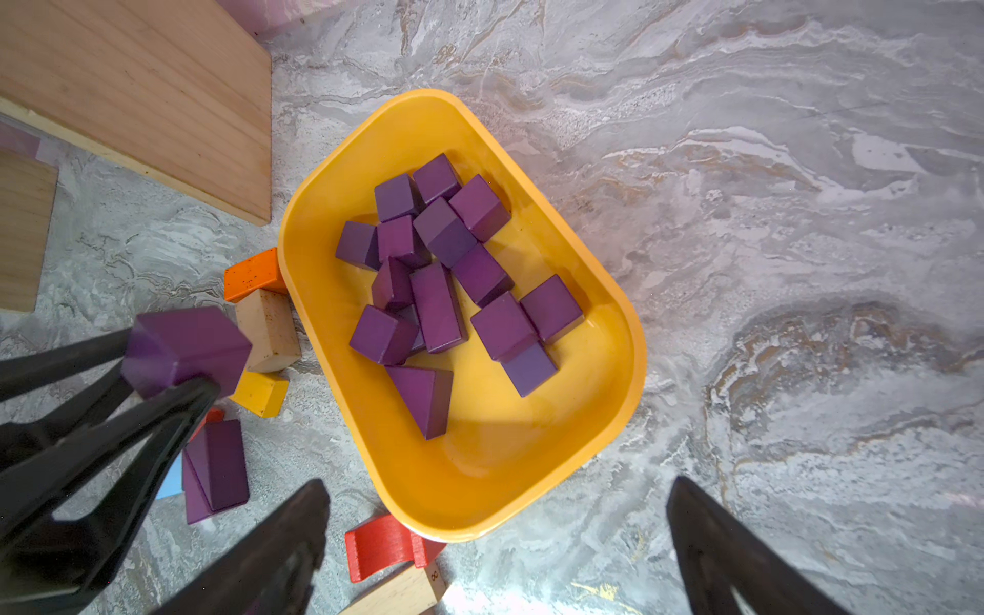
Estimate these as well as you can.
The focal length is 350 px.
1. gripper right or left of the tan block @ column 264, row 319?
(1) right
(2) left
1
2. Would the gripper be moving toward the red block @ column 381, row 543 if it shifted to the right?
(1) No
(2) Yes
1
